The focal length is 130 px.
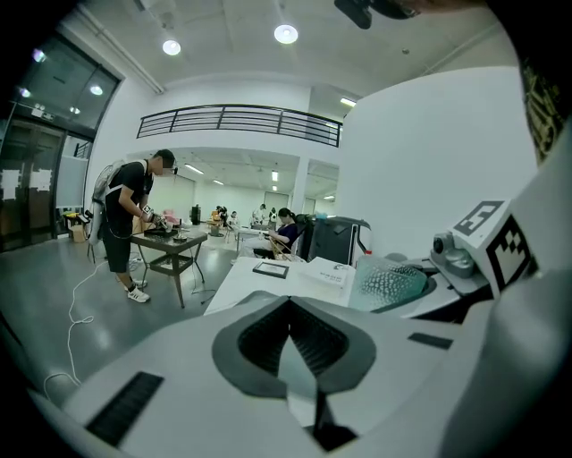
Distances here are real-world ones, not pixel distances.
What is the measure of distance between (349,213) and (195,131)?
158.86 inches

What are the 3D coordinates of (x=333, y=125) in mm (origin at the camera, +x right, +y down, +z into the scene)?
(1242, -2744, 2936)

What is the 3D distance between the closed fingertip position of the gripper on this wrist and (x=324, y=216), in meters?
1.515

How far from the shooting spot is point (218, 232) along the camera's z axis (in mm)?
4994

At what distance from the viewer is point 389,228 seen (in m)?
1.396

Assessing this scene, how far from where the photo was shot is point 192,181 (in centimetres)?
545.9

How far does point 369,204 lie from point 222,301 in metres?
2.122

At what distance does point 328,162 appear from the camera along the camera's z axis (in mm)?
2825

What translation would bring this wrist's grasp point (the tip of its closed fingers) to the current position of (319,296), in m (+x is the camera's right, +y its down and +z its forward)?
(0.112, 0.190, 0.348)

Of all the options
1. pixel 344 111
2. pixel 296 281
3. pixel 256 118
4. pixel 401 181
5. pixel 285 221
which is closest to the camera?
pixel 296 281

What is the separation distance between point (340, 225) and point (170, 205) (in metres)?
6.248

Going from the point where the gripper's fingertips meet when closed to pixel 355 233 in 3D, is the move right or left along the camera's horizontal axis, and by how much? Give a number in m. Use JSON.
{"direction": "right", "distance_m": 0.768}

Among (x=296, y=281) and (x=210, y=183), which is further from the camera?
(x=210, y=183)

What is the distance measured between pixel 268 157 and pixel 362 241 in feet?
9.929

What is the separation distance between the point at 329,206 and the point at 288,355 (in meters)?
5.970

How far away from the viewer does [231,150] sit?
9.233ft

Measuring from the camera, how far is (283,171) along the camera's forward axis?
13.983 ft

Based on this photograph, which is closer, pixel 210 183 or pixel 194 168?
pixel 194 168

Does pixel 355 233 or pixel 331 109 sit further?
pixel 331 109

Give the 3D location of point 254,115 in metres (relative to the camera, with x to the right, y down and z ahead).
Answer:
(-0.798, -2.830, 2.723)

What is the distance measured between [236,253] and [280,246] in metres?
1.680

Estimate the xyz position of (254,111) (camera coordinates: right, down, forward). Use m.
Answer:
(-0.807, -2.975, 2.704)

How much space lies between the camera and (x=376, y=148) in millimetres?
1659

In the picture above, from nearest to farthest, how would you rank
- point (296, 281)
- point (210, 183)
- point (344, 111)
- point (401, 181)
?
point (296, 281)
point (401, 181)
point (344, 111)
point (210, 183)

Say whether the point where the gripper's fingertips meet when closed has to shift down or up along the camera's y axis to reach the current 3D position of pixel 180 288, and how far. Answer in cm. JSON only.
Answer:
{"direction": "down", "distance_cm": 50.8}

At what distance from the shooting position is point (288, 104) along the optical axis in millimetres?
2780

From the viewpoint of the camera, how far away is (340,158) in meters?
2.832
